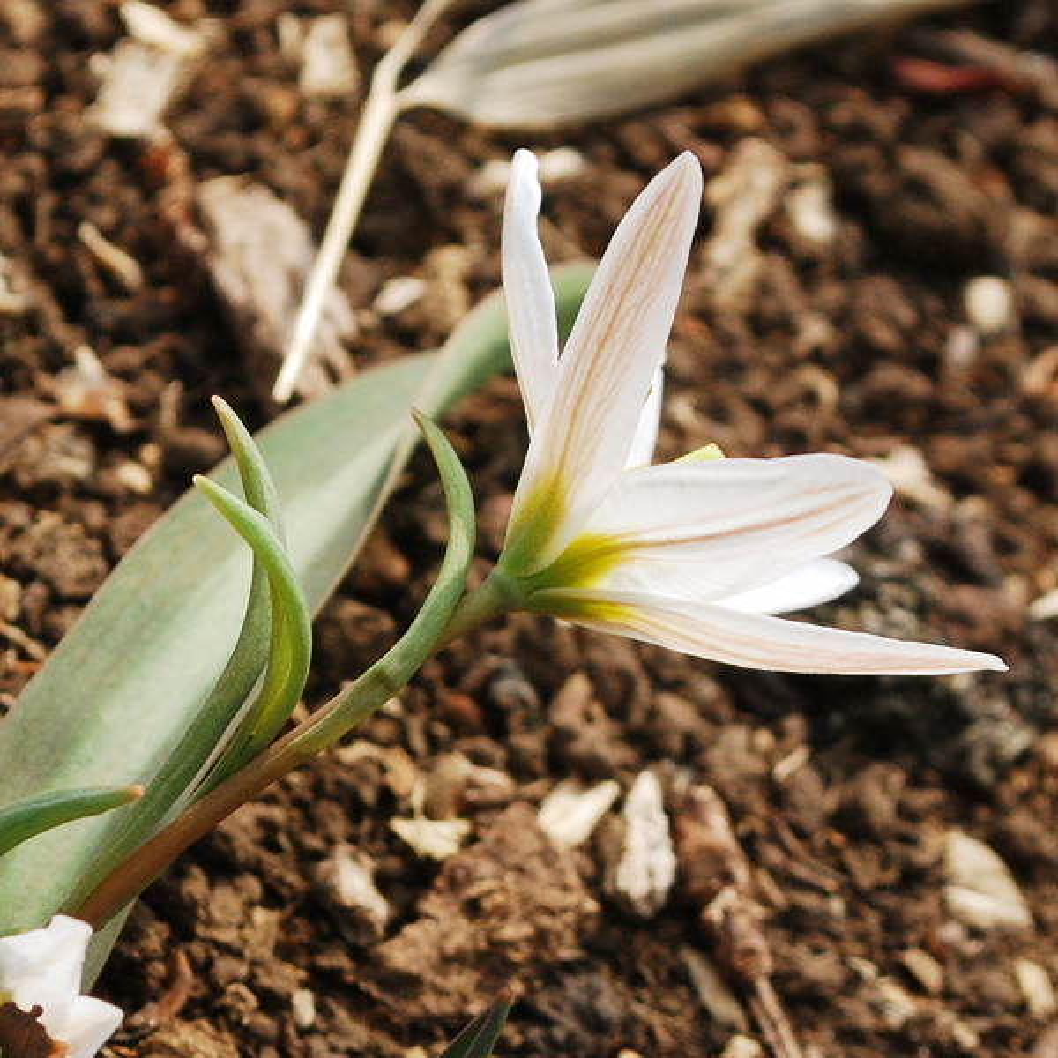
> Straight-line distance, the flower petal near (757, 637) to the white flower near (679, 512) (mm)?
11 mm
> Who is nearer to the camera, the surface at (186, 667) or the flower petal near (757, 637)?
the flower petal near (757, 637)
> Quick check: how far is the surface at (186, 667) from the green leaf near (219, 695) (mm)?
27 mm
